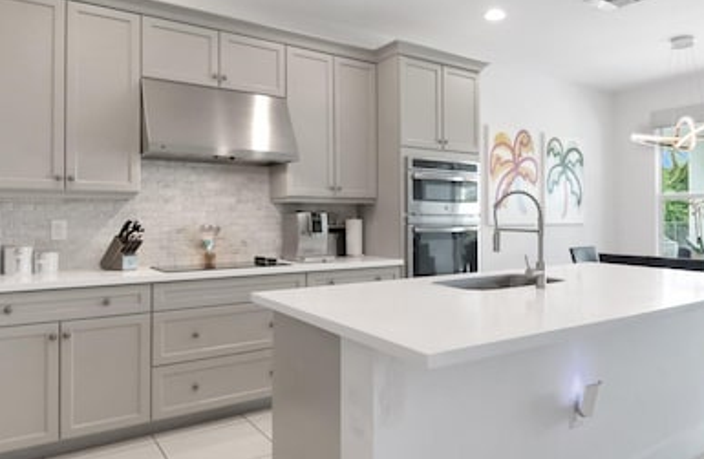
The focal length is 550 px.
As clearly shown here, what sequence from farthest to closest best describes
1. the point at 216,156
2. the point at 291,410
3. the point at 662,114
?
the point at 662,114 > the point at 216,156 > the point at 291,410

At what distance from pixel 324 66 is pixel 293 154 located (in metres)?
0.75

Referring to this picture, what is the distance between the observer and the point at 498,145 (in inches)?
204

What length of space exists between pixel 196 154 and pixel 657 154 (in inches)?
200

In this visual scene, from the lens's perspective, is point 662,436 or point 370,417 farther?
point 662,436

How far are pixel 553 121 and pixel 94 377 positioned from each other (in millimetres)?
4768

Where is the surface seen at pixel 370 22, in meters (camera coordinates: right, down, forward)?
(0.15, -1.61, 4.23)

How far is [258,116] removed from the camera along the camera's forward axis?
144 inches

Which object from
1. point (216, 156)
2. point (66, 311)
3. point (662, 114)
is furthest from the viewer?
point (662, 114)

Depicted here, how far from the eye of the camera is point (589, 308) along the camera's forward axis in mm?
1799

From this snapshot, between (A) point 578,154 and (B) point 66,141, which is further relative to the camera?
(A) point 578,154

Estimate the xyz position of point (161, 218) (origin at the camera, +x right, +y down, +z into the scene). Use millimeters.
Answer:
(-1207, -77, 3697)

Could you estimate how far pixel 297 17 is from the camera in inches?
162

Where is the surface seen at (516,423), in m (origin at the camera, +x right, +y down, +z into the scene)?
(0.58, 0.67, 1.90)

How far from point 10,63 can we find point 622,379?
3341 mm

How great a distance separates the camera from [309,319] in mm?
1733

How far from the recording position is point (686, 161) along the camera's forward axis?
5683mm

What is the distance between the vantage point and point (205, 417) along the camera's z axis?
329cm

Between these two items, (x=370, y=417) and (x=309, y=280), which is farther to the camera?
(x=309, y=280)

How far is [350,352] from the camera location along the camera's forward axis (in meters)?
1.69

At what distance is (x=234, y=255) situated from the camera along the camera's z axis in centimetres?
394

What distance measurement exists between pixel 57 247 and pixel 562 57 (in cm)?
438

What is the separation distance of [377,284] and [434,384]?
78 cm
